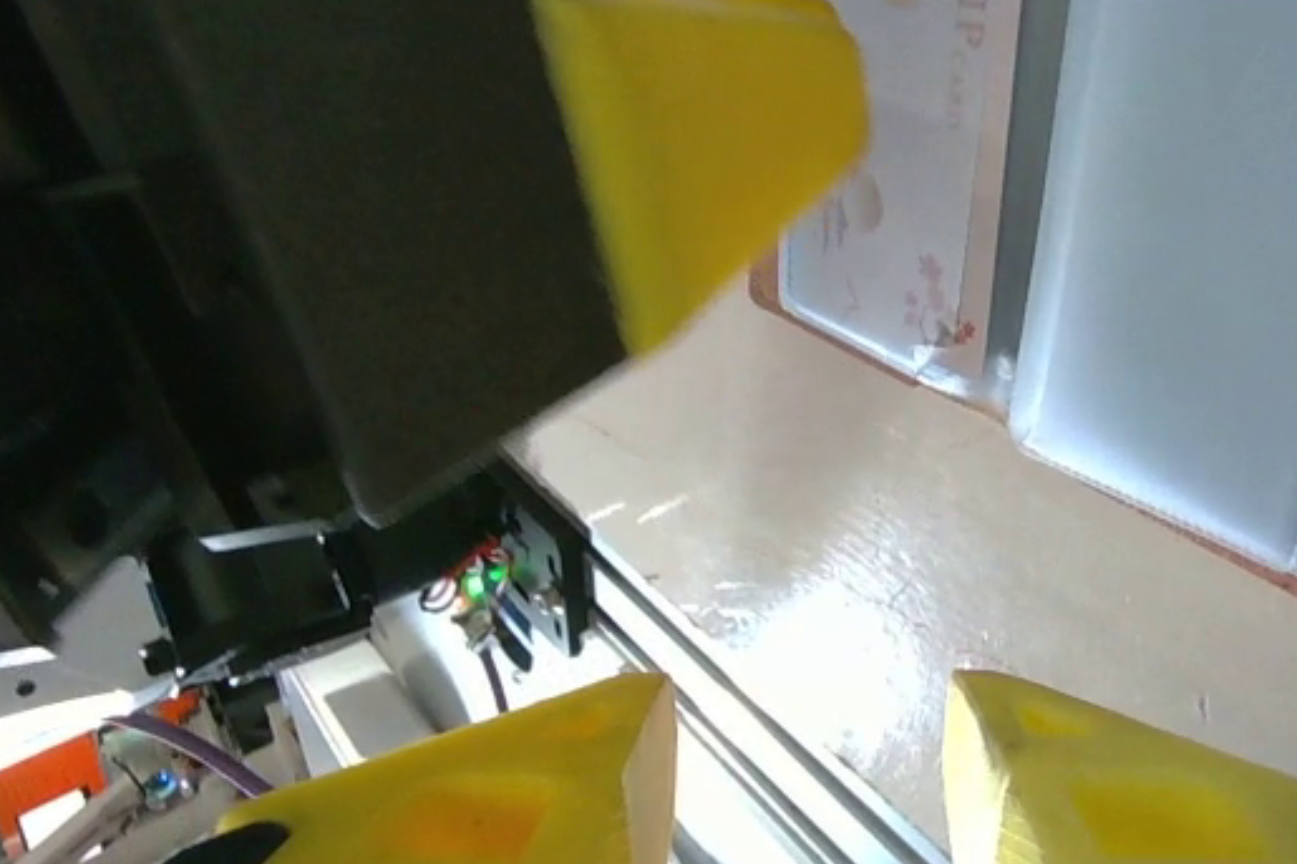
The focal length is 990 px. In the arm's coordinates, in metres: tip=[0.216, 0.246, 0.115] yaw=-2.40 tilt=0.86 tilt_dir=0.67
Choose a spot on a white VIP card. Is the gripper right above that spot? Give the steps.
White VIP card: at (890, 265)
Where the gripper would land: (1278, 429)
Gap right in the image ≈ -0.084 m
Gap up in the image ≈ 0.005 m
Image right, in the arm's axes = (cos(yaw), sin(yaw)) = (cos(-2.40), sin(-2.40)) = (-0.737, -0.675)
Image up, in the arm's axes = (-sin(yaw), cos(yaw)) = (0.675, -0.737)
Move = gap right × image right + gap up × image up = -0.084 × (-0.737, -0.675) + 0.005 × (0.675, -0.737) = (0.065, 0.053) m
New position = tip + move = (0.216, 0.246) + (0.065, 0.053) = (0.281, 0.299) m
Length of the move = √(0.065² + 0.053²) = 0.084 m
Lined up (within 0.02 m)? 0.084 ≥ 0.02, so no
